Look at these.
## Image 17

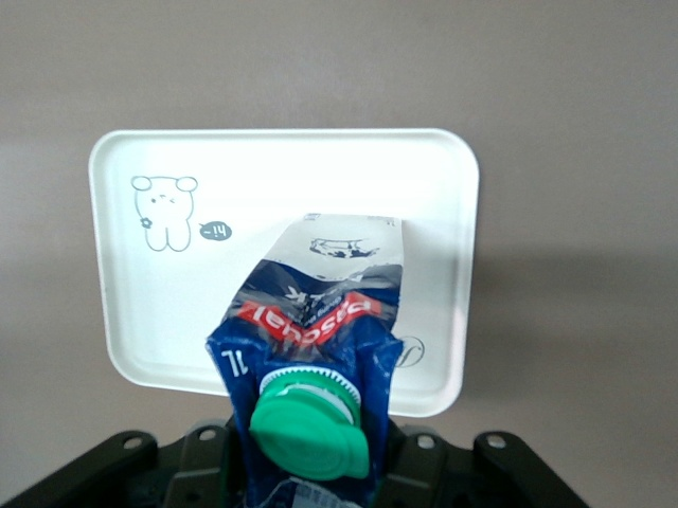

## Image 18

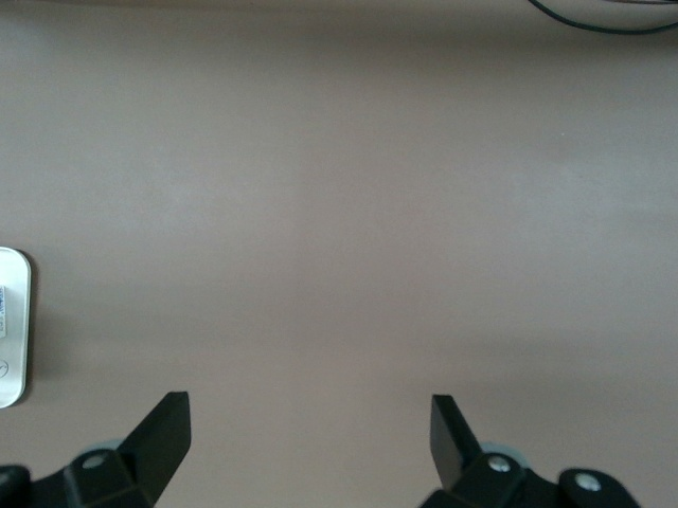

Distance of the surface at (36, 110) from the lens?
556 millimetres.
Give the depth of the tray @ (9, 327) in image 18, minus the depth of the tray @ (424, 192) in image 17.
258 millimetres.
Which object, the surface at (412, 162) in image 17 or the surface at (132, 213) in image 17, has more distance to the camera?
The surface at (132, 213) in image 17.
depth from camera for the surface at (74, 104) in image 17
341 millimetres.
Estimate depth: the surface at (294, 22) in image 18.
553 millimetres.
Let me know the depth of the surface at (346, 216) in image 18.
559 millimetres.
